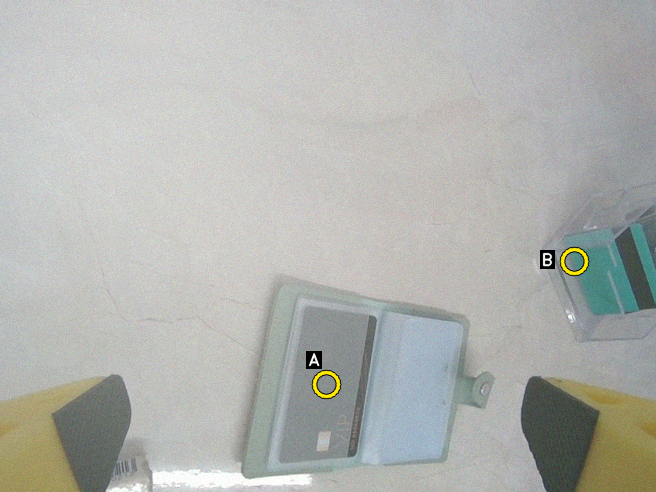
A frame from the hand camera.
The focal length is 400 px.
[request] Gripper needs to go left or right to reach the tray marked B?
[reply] right
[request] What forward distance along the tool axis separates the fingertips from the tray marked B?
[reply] 9.7 inches
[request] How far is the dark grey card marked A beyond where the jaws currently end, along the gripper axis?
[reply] 4.1 inches
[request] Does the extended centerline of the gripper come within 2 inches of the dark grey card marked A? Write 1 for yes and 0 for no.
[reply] 0
